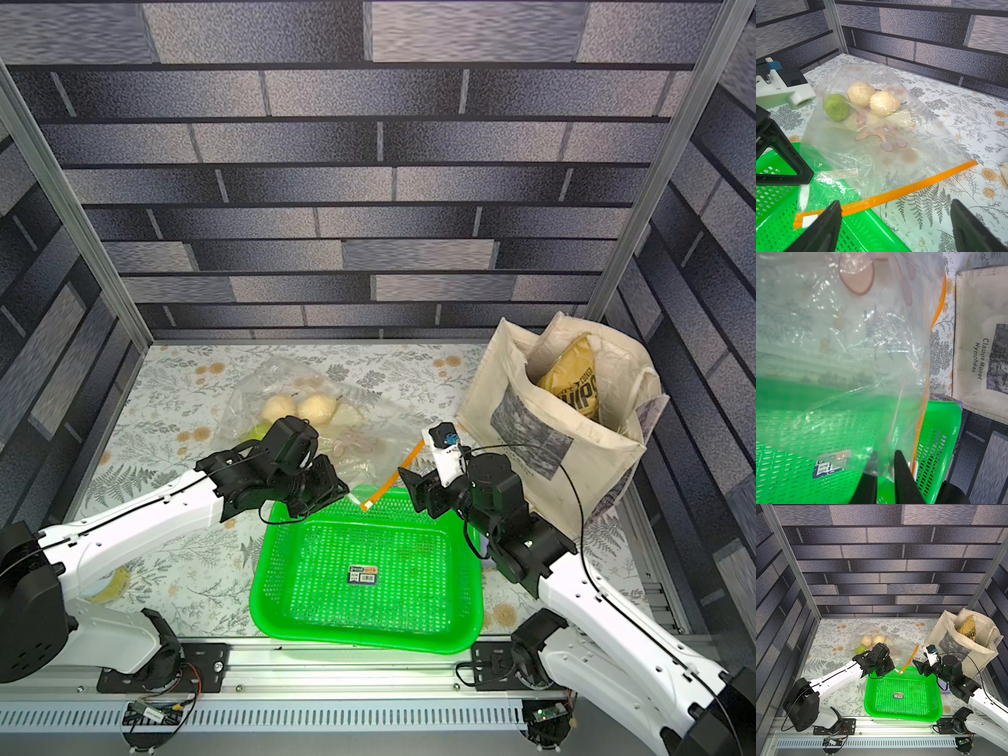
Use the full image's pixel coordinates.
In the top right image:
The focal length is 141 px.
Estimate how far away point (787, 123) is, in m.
0.439
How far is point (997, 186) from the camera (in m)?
0.291
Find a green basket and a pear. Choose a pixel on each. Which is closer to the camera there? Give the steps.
Green basket: at (871, 226), depth ~ 18.0 cm
Pear: at (836, 106), depth ~ 38.3 cm
Depths: 18.0 < 38.3
Closer: green basket
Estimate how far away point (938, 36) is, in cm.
50.9
